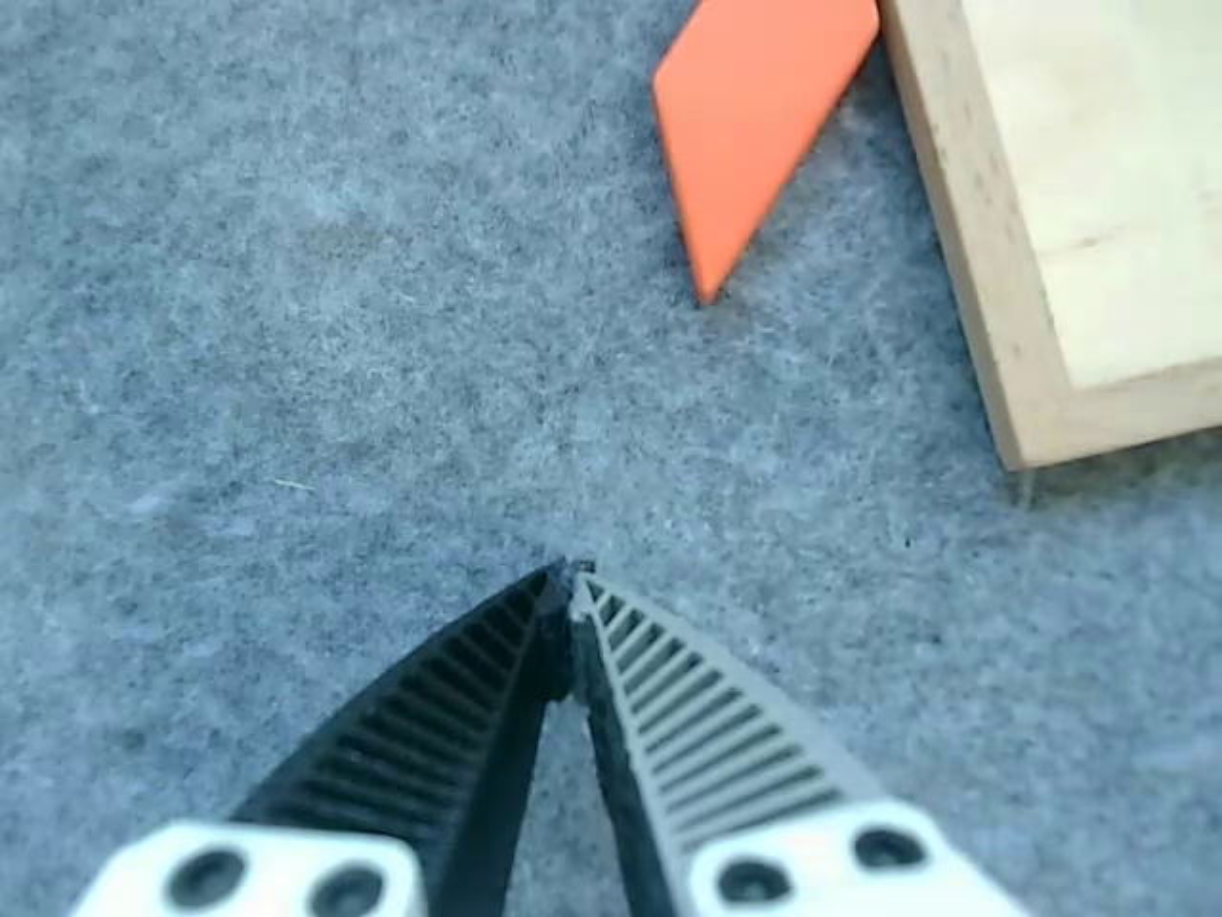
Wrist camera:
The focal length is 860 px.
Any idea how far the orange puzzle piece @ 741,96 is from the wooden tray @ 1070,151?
4.9 cm.
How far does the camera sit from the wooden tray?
12.7 cm.
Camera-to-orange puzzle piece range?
12.6 cm.
